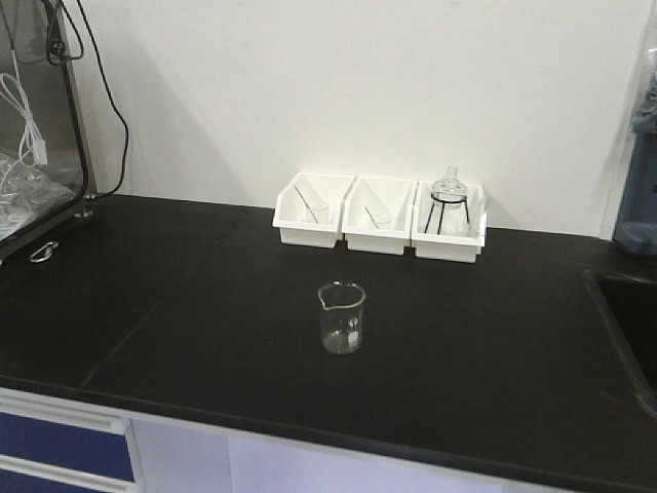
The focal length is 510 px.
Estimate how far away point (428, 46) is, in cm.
115.6
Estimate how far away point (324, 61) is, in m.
1.218
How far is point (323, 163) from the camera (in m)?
1.329
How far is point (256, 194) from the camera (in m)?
1.403
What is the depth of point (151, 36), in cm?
130.1
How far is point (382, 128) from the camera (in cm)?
125.2
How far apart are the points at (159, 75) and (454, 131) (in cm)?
78.3
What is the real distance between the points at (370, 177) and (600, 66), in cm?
56.5
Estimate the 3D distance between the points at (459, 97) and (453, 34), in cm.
13.8
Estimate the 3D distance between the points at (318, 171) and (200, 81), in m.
0.385
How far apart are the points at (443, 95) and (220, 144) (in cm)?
59.7
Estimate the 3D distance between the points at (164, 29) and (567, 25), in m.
0.956
